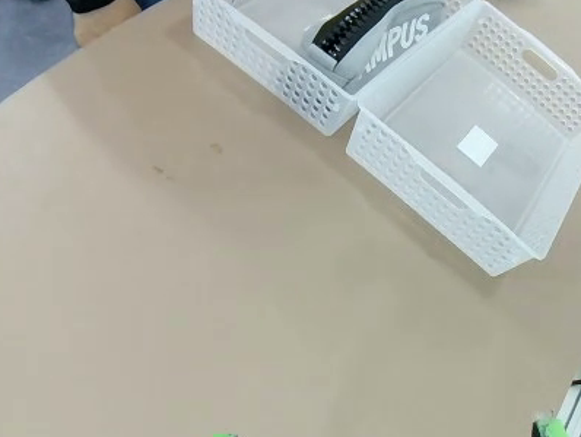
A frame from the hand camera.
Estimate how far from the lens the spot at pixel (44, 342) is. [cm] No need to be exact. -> 37
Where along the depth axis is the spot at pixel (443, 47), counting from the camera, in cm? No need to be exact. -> 56
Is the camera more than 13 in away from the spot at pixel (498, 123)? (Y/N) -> Y
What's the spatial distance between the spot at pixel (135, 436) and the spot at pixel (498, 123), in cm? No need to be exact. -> 51
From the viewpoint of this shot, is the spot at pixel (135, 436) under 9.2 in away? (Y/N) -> N
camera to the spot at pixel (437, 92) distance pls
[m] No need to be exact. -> 0.58
